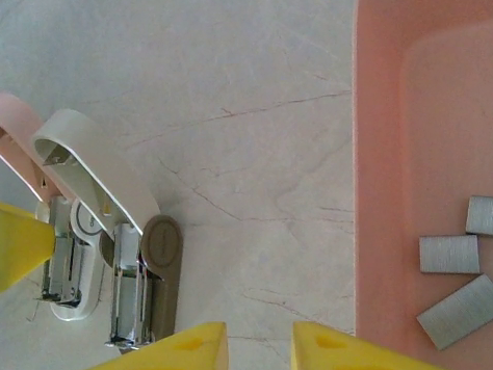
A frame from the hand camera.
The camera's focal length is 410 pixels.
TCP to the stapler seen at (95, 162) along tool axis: 7 centimetres.
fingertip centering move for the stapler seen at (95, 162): 6 centimetres to the left, 2 centimetres up.
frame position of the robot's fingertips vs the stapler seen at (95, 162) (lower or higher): Lower.
